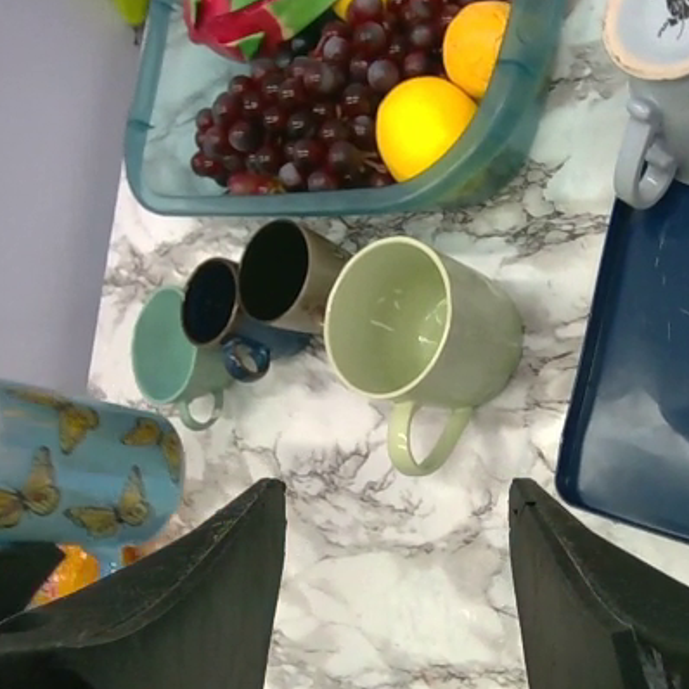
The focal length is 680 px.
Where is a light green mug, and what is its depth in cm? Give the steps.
Pixel: (160, 350)
Edge pixels: (142, 310), (213, 422)
Apparent size = sqrt((213 - 142)^2 + (422 - 310)^2) = 133 px
Actual size ≈ 10.9 cm
Depth = focal length * actual size / apparent size = 680 * 10.9 / 133 = 55.7 cm
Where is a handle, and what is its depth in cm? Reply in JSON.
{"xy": [644, 168], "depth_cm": 34.1}
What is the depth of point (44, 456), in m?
0.344
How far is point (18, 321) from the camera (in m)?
0.679
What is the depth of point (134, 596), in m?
0.085
